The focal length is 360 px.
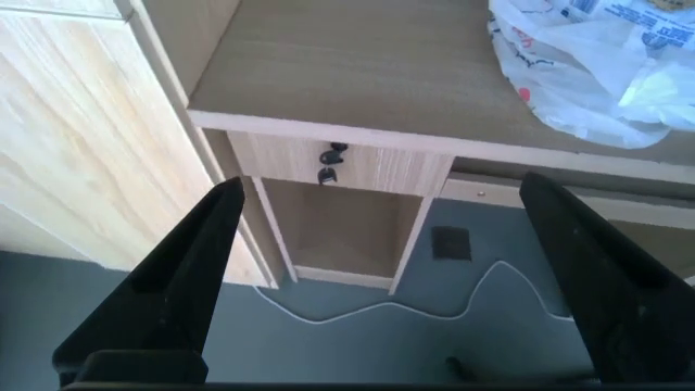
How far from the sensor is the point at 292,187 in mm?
777

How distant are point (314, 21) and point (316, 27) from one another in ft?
0.050

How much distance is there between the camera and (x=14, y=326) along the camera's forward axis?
3.031 ft

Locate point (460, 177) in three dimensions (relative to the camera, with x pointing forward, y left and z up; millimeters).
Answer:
(485, -149, 34)

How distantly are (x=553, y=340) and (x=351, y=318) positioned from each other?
1.800 ft

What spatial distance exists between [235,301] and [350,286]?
319mm

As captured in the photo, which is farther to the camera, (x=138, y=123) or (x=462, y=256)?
(x=462, y=256)

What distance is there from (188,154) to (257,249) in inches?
12.90

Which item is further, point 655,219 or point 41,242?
point 41,242

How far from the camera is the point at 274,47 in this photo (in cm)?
46.0

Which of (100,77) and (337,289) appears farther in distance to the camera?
(337,289)

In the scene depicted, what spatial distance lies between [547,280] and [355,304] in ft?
1.880

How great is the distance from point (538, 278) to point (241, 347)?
2.800 feet

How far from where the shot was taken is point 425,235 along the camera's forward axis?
110.5cm

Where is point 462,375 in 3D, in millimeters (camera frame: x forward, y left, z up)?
(915, -284, -443)

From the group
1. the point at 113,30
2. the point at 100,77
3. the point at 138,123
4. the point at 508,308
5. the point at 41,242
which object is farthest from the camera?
the point at 508,308

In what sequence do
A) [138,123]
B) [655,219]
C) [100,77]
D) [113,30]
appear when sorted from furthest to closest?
[655,219], [138,123], [100,77], [113,30]

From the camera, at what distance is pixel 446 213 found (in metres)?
1.137

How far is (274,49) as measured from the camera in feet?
1.502

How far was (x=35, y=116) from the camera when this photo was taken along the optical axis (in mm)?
420

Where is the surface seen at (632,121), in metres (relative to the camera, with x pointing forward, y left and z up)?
(0.382, -0.302, 0.088)

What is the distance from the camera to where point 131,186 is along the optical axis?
0.533 metres

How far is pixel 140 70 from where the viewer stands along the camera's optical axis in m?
0.345
